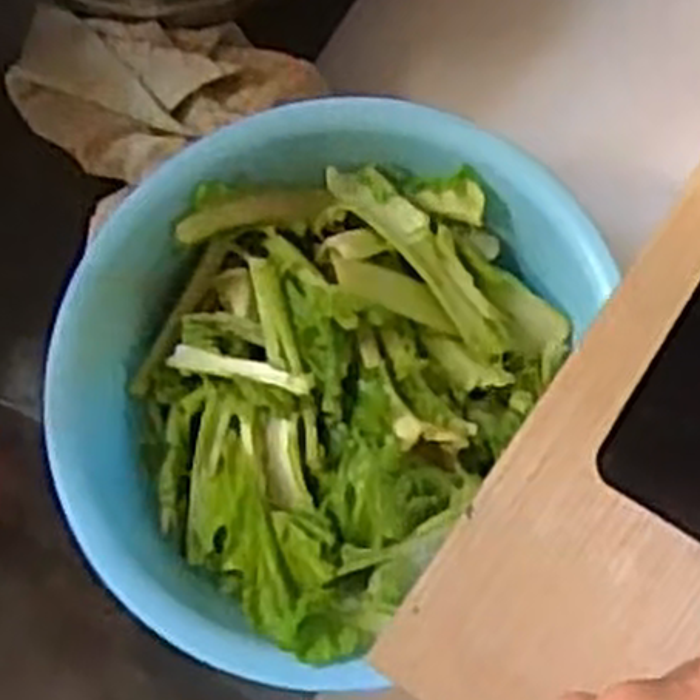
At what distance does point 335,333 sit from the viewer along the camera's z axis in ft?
2.30

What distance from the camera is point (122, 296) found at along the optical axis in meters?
0.72

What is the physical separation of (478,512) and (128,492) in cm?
30.3

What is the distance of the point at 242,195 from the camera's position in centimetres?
74.5

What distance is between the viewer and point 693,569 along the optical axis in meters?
0.45

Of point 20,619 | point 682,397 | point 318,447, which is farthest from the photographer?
point 20,619

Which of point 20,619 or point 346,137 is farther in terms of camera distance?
point 20,619

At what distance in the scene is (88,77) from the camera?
78.3 centimetres

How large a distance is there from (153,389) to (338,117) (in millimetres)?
193

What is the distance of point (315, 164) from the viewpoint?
2.425 feet

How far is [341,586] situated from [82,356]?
194 mm

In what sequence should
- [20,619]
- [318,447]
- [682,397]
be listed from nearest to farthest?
[682,397]
[318,447]
[20,619]

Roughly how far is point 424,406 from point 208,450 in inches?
5.02

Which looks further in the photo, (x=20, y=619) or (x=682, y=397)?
(x=20, y=619)

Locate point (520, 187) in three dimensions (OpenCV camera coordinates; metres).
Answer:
(0.099, -0.095, 0.709)

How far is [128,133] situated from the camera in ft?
2.53

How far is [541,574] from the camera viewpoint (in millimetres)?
467

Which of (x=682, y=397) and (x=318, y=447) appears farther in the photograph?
(x=318, y=447)

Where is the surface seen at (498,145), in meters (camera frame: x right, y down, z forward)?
(0.086, -0.118, 0.705)

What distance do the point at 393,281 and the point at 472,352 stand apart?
0.06 m

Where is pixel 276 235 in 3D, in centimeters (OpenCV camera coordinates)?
(-4.4, -7.1, 76.0)

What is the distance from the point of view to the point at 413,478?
69.1 cm

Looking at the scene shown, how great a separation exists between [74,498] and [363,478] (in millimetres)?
156
